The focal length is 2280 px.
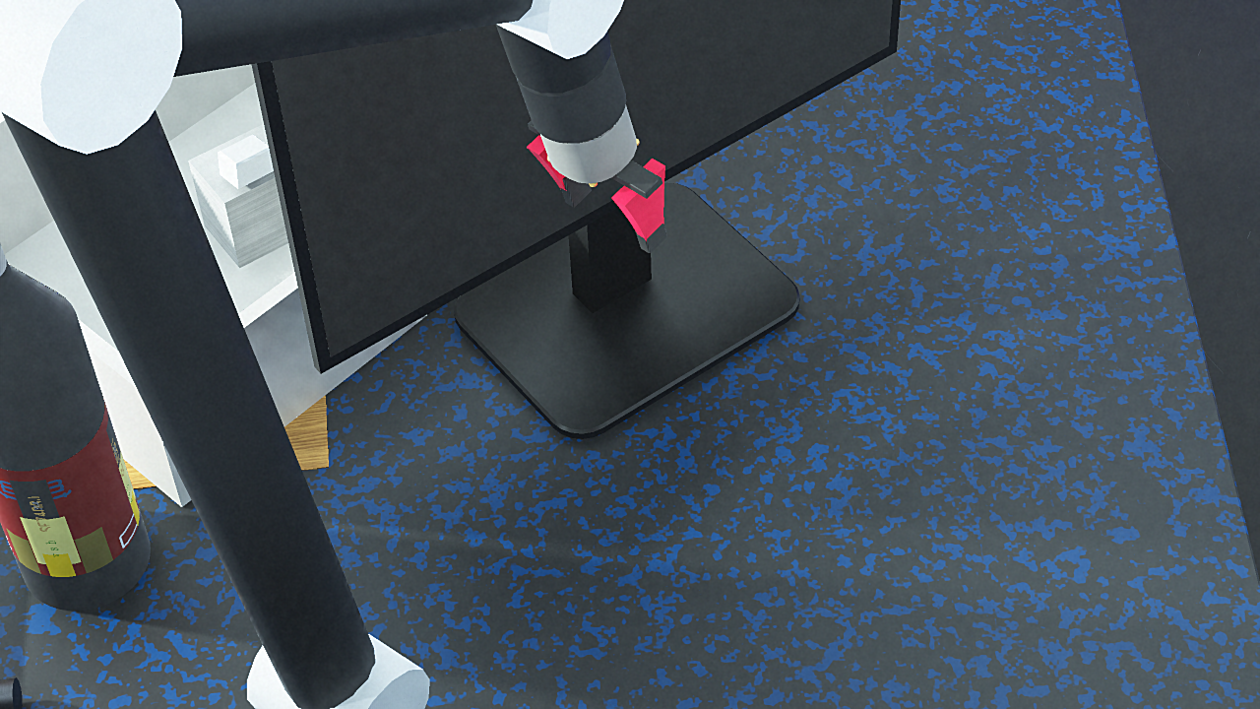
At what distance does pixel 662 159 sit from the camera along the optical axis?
1601 millimetres

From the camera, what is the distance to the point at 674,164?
1614mm

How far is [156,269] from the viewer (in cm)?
97.3

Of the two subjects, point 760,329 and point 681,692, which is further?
point 760,329

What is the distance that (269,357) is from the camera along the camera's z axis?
157.5 cm

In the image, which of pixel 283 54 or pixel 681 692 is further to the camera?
pixel 681 692

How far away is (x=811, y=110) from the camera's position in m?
1.83

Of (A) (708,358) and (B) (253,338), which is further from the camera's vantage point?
(A) (708,358)

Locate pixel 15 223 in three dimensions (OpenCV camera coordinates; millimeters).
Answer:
(-470, -100, 1739)

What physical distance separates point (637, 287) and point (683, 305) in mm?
39

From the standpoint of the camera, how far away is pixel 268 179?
1691 millimetres

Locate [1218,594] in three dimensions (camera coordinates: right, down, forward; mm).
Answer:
(393, 160, 1519)

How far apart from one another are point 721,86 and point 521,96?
18.5 centimetres

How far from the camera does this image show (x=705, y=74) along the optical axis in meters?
1.57

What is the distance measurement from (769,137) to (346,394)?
40.9 cm

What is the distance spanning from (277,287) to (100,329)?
206 millimetres

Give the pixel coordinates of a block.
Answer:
(245, 161)

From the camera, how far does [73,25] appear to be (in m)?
0.84
